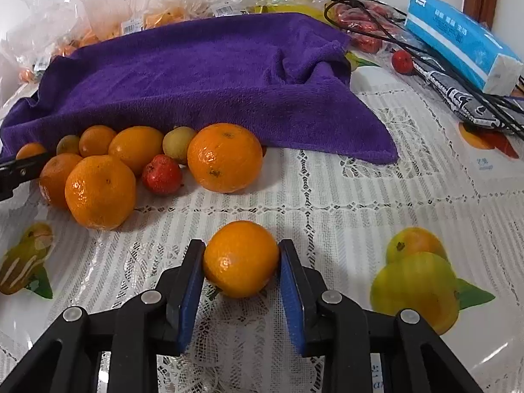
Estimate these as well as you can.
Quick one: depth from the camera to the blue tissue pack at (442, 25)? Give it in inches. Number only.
8.0
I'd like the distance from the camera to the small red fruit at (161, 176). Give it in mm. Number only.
147
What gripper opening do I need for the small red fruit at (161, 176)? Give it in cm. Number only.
2.4
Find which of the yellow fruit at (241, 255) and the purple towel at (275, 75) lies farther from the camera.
purple towel
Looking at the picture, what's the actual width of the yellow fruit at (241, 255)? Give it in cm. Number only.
2.9
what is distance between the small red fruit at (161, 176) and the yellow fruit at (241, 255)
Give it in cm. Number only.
7.3
